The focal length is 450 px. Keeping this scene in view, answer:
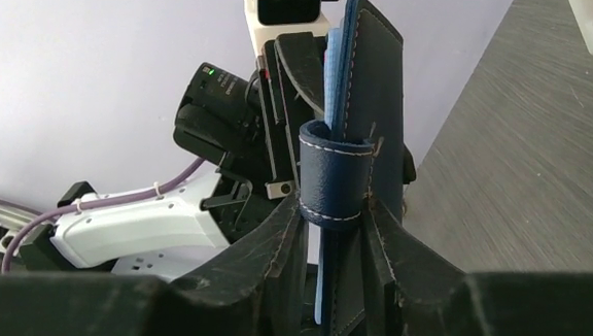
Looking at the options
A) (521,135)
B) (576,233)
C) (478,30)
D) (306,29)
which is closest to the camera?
(306,29)

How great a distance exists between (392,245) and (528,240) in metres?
0.34

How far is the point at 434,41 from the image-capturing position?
26.18 inches

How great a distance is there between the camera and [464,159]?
546 millimetres

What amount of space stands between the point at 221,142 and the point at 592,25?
0.30m

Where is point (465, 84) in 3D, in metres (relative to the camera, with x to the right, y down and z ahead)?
(0.248, -0.123, 0.626)

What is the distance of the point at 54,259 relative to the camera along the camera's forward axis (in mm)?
456

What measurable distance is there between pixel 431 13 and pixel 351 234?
61.1 cm

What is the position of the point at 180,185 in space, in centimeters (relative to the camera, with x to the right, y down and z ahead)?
(-10.7, 1.5, 43.1)

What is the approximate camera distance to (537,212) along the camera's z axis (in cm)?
37.4

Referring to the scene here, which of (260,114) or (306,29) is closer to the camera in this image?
(306,29)

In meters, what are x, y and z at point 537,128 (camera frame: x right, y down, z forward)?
(0.240, -0.039, 0.418)

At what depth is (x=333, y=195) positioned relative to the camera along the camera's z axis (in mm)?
119

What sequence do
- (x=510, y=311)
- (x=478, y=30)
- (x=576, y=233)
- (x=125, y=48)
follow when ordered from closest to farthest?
(x=510, y=311)
(x=576, y=233)
(x=478, y=30)
(x=125, y=48)

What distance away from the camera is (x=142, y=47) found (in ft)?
2.28

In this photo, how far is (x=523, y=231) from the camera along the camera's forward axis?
0.38 metres

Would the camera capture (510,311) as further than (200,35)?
No

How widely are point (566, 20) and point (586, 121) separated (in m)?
0.15

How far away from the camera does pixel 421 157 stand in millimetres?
741

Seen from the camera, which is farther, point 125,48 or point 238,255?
point 125,48

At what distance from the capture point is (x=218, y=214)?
38.9cm

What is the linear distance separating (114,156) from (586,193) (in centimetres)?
69.0

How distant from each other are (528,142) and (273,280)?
42.1 centimetres
